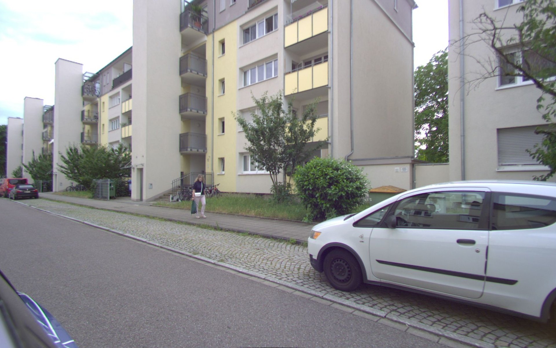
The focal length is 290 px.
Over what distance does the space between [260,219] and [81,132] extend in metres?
37.2

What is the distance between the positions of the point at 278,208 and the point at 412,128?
54.4ft

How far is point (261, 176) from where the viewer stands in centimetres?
1767

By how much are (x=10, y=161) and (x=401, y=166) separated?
87.6 m

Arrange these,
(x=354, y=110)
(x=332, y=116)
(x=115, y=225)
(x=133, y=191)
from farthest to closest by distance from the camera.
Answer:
(x=133, y=191) > (x=354, y=110) > (x=332, y=116) > (x=115, y=225)

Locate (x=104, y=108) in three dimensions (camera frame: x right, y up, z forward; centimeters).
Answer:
(-2176, 810, 3709)

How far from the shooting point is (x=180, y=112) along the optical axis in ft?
69.2

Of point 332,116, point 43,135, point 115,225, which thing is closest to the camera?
point 115,225

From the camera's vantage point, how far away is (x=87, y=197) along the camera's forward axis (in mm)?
24197

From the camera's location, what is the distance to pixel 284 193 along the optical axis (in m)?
12.6

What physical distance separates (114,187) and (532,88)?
24431 mm

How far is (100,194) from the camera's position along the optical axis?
22068mm

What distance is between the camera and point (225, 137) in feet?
65.8

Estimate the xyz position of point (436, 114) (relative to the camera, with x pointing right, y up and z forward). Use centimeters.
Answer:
(1853, 648, 3288)

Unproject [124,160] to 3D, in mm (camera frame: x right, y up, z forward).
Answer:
(-14352, 1134, 27850)

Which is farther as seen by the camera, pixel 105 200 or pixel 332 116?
pixel 105 200

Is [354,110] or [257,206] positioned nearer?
[257,206]

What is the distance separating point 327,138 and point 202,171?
1274 centimetres

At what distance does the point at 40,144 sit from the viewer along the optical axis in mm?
53306

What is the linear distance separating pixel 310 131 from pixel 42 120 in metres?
61.2

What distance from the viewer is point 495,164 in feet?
32.9

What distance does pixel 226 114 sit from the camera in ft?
65.7

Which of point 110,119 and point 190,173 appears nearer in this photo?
point 190,173
